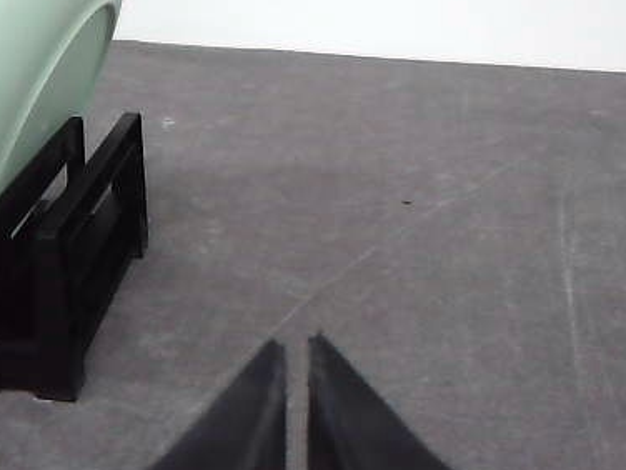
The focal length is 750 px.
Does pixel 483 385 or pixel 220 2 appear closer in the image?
pixel 483 385

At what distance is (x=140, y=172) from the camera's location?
38.0cm

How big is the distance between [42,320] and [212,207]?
169 millimetres

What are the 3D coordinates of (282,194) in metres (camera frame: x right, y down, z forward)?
(-0.019, -0.025, 0.463)

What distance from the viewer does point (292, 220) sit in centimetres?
43.6

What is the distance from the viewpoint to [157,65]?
64.8cm

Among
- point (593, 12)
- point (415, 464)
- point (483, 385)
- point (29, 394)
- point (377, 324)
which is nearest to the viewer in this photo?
point (415, 464)

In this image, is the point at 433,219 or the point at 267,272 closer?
the point at 267,272

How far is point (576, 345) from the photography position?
0.355 metres

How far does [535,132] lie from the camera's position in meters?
0.569

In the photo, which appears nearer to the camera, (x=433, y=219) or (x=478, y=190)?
(x=433, y=219)

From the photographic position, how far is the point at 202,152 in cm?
50.5

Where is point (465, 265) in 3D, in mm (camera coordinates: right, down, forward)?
(82, 16, 407)

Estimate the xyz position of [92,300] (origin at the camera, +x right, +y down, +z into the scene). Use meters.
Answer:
(-0.096, 0.029, 0.329)

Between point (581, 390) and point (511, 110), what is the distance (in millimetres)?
327

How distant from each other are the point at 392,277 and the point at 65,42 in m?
0.207

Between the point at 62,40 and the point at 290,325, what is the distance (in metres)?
0.166

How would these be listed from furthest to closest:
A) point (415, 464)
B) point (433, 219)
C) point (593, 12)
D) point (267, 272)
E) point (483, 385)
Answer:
point (593, 12)
point (433, 219)
point (267, 272)
point (483, 385)
point (415, 464)

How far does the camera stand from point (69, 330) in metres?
0.292

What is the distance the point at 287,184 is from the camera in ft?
1.557

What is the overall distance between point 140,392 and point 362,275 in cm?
13.3

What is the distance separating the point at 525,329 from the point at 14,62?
25.5 centimetres

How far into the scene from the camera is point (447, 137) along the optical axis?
0.553 m
